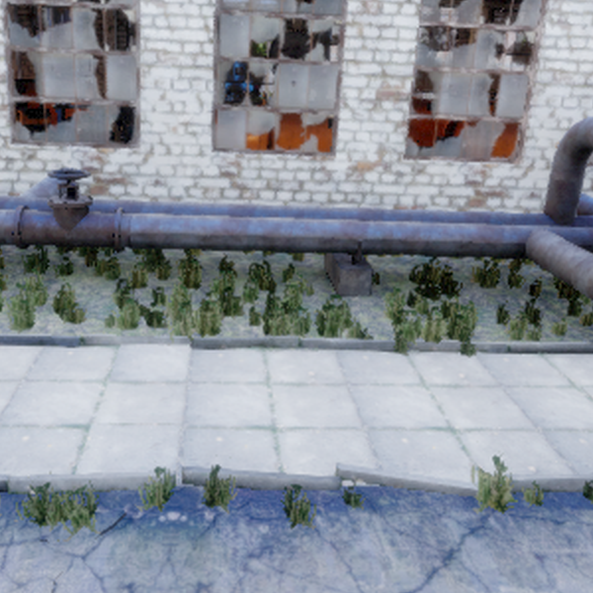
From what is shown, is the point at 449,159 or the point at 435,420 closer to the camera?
the point at 435,420

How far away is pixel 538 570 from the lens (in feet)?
17.7

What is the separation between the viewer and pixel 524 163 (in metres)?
15.2

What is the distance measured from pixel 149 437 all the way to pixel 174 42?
979 cm

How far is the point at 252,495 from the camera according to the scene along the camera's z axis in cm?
598

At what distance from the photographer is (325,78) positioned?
32.4 meters

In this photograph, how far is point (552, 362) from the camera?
9.14 meters

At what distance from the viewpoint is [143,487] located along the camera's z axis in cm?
591

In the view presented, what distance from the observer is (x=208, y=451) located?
21.5ft

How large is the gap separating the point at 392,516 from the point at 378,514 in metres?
0.12

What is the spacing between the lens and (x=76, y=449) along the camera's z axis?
21.0ft

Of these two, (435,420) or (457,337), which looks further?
(457,337)

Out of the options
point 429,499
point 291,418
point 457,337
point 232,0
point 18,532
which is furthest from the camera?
point 232,0

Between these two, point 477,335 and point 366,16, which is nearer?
point 477,335

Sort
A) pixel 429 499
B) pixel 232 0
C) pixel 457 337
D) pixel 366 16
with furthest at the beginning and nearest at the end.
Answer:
pixel 232 0
pixel 366 16
pixel 457 337
pixel 429 499

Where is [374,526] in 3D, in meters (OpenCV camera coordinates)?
(0.66, 1.99, 5.72)

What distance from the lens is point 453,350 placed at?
364 inches

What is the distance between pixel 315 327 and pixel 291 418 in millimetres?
2667

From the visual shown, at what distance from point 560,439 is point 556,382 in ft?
4.81

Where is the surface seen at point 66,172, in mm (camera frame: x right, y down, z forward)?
(-3879, -2091, 10298)

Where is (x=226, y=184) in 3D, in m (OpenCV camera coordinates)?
(-1.67, -2.65, 14.60)

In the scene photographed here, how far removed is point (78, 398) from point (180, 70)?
346 inches

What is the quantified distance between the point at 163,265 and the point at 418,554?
24.3 feet
